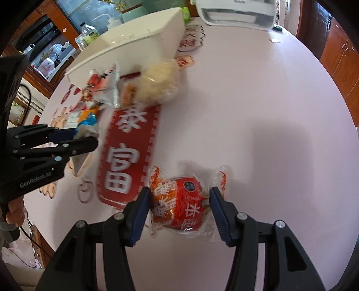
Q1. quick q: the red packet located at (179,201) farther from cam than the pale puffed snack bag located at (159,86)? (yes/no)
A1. no

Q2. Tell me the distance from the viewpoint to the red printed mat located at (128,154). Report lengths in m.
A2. around 0.182 meters

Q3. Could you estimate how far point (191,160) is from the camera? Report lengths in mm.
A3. around 160 millimeters

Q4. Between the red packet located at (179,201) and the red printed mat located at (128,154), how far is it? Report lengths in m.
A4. around 0.117 meters

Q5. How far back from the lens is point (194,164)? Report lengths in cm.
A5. around 15.7 centimeters

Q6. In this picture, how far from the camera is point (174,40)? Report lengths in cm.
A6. around 20.5 centimeters

